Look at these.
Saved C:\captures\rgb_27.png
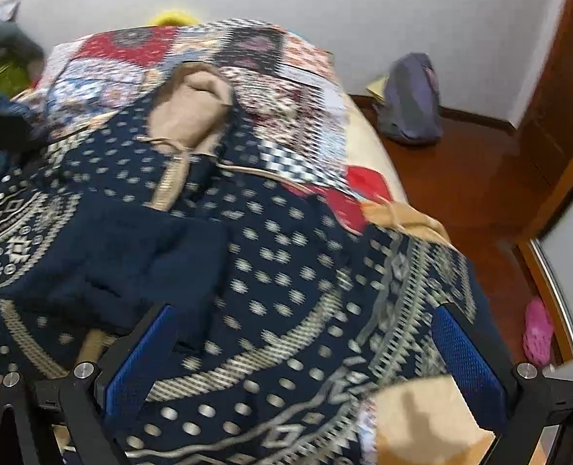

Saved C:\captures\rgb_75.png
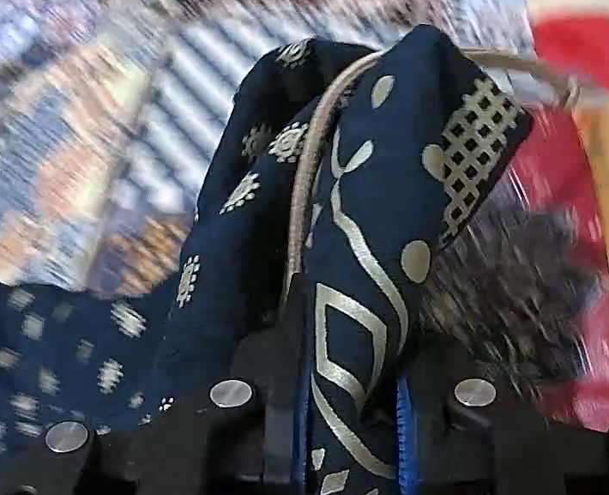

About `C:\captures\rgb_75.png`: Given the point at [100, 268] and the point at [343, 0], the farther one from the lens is the point at [343, 0].
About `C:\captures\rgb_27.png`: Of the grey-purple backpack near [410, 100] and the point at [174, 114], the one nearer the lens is the point at [174, 114].
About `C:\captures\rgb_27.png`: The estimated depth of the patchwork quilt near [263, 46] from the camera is 567 mm.
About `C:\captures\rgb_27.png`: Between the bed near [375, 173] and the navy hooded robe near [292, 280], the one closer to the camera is the navy hooded robe.
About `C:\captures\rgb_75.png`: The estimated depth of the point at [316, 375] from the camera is 85 mm.
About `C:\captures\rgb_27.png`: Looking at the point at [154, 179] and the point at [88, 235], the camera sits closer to the point at [88, 235].
